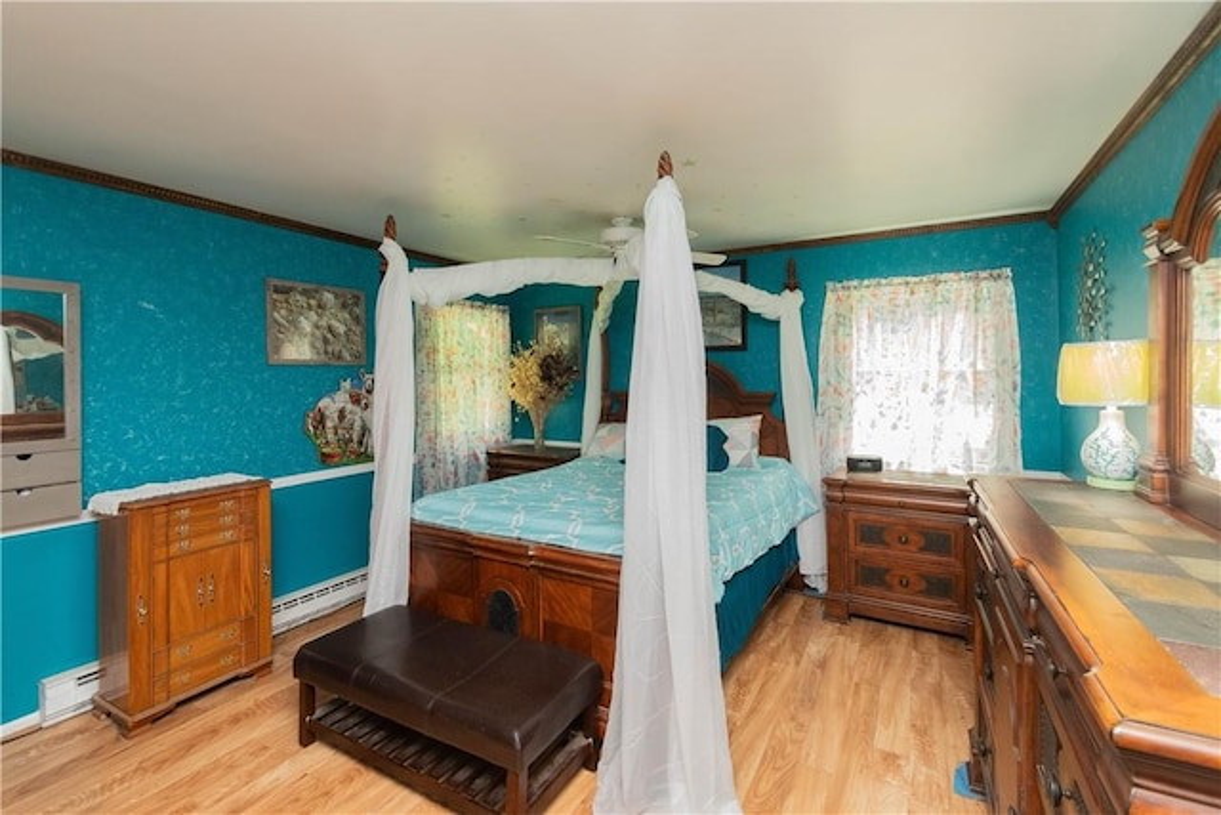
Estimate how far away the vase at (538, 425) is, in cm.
464.1
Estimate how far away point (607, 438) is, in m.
4.188
